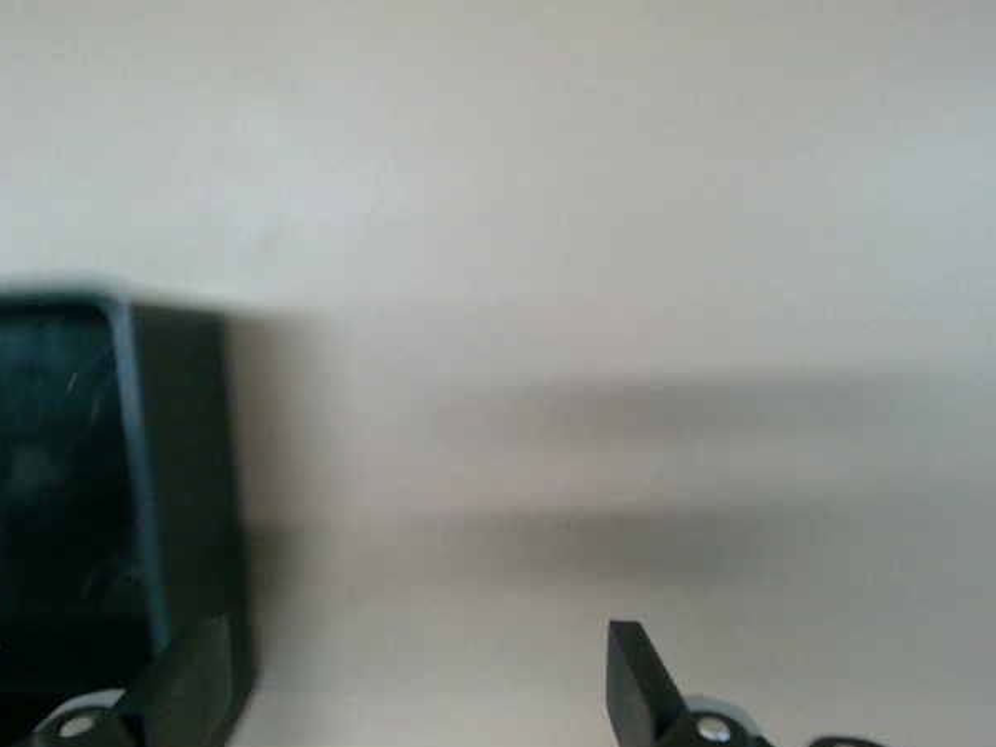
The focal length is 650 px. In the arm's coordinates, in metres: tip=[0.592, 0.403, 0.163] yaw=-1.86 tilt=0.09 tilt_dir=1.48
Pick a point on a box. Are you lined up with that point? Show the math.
Box: pixel (183, 466)
Spot straight below the gripper: (473, 476)
Error right in the image ≈ -0.120 m
Error up in the image ≈ 0.018 m
Image right, in the arm's axes = (cos(yaw), sin(yaw)) = (cos(-1.86), sin(-1.86)) = (-0.285, -0.958)
Image up, in the arm's axes = (-sin(yaw), cos(yaw)) = (0.958, -0.285)
Move = error right × image right + error up × image up = -0.120 × (-0.285, -0.958) + 0.018 × (0.958, -0.285) = (0.051, 0.110) m
Target = tip + move = (0.592, 0.403) + (0.051, 0.110) = (0.643, 0.513) m
Distance to move = √(0.051² + 0.110²) = 0.121 m
Lined up (within 0.02 m)? 0.121 ≥ 0.02, so no
